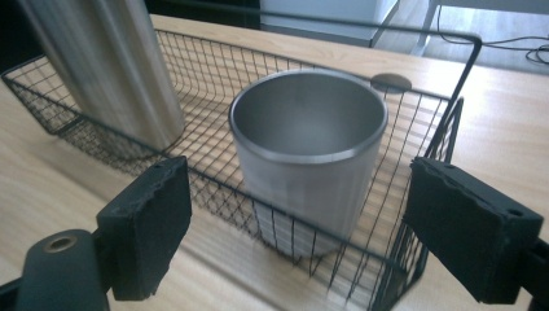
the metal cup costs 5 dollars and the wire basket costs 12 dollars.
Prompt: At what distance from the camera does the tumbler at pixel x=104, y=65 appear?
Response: 8.7 inches or so.

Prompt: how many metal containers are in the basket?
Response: there are two metal containers in the basket.

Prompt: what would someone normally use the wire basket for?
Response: it's normally used for holding or storing things.

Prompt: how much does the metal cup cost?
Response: the metal cup costs 5 dollars.

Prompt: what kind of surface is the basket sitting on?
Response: it's sitting on a light wood-look tabletop.

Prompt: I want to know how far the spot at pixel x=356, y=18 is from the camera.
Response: Its depth is about 66.1 inches.

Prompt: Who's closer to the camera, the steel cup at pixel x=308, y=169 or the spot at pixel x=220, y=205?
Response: The steel cup at pixel x=308, y=169 is closer to the camera.

